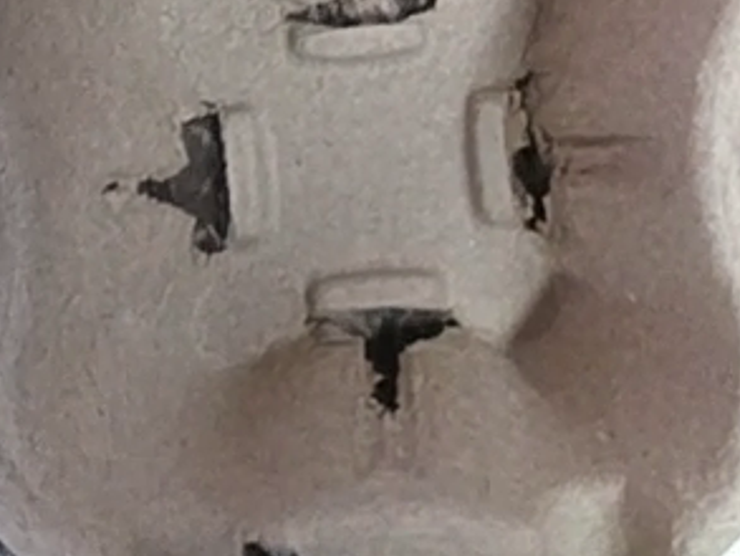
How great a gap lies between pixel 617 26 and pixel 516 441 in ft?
0.163

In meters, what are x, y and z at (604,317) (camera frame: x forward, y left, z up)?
(0.104, -0.029, -0.005)

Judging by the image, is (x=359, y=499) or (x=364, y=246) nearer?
(x=359, y=499)

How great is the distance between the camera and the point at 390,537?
0.281 feet

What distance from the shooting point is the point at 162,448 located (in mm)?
96

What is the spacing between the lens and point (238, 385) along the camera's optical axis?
4.29 inches

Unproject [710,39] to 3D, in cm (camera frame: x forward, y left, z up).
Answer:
(8.2, -3.5, 2.4)

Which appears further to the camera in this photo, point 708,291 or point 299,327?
point 299,327

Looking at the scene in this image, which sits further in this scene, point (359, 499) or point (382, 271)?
point (382, 271)

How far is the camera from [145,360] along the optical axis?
0.334 feet

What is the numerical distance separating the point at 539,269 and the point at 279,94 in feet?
0.137

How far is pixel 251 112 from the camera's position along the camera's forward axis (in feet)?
0.370

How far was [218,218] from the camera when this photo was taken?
11.5 centimetres

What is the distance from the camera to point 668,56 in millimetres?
88

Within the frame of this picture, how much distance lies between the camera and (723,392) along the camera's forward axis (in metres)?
0.088

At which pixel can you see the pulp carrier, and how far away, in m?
[377,163], 0.115 m

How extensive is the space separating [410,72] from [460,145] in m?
0.012

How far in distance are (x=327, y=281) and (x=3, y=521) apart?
0.174 feet
